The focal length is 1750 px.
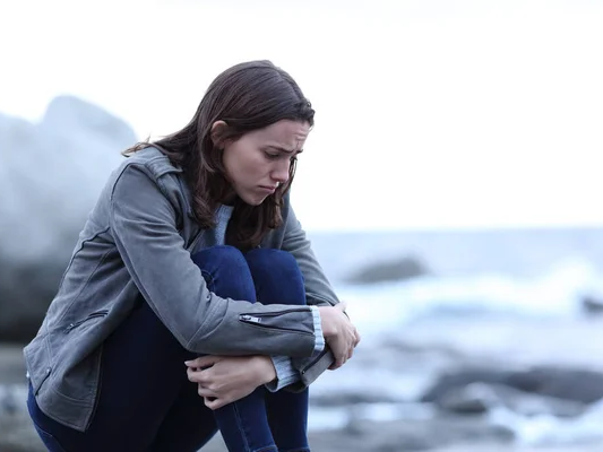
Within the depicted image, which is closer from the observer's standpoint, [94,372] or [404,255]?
[94,372]

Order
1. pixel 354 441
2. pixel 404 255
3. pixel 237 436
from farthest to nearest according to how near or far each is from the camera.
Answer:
pixel 404 255
pixel 354 441
pixel 237 436

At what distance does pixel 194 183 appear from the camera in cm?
313

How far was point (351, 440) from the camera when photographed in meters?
7.60

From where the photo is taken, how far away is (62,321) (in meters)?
3.06

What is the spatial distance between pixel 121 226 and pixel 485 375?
8667 millimetres

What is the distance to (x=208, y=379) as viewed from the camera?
2868mm

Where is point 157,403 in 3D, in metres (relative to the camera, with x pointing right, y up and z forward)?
(-0.25, -0.31, 3.04)

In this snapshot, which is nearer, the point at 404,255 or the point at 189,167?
the point at 189,167

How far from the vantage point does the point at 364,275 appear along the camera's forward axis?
89.9 ft

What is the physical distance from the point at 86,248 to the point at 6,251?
14.3ft

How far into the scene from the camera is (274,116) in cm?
301

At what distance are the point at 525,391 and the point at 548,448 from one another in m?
3.19

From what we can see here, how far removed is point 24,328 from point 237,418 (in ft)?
15.3

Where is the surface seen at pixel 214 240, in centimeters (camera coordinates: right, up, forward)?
(-16, -3, 323)

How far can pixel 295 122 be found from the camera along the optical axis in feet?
10.0

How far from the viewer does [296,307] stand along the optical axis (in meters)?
3.02

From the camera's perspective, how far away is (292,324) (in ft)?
9.77

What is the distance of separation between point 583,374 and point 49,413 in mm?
8234

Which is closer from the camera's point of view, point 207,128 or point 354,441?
point 207,128

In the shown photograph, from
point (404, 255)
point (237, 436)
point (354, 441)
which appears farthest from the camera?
point (404, 255)

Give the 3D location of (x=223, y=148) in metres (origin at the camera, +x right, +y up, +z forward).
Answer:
(-0.14, 0.14, 3.10)

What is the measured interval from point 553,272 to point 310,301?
1011 inches
